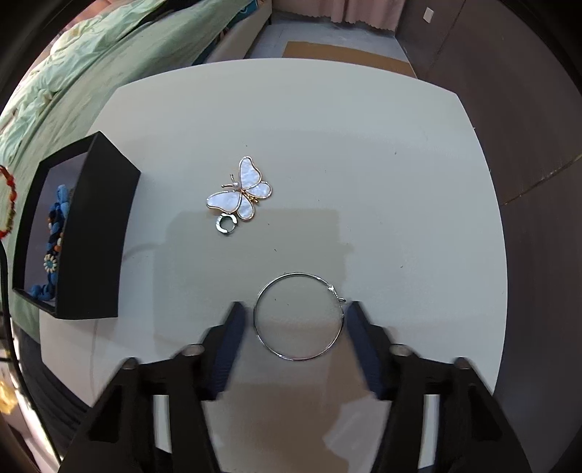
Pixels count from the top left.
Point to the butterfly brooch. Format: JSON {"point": [240, 191]}
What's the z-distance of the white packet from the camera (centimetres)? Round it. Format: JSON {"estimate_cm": null}
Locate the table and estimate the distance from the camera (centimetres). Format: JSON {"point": [400, 164], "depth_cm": 14}
